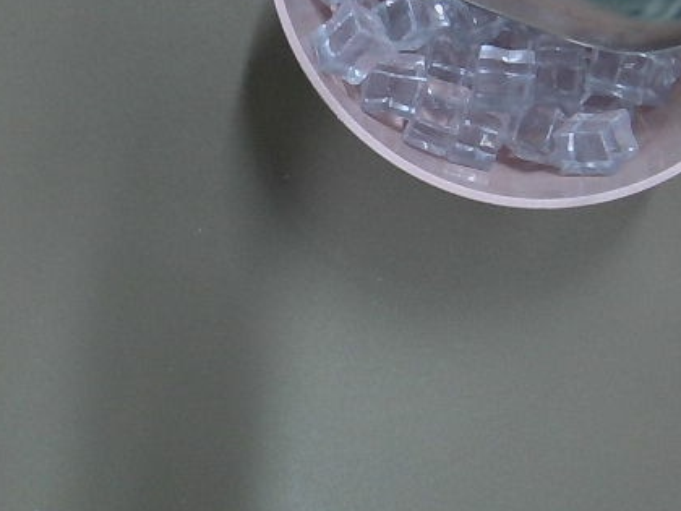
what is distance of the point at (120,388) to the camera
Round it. ~0.36 m
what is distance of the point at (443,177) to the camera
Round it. ~0.28 m
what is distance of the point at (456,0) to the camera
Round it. ~0.29 m
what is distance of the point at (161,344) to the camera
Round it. ~0.36 m
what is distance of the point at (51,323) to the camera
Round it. ~0.36 m
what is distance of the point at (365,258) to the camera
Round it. ~0.36 m
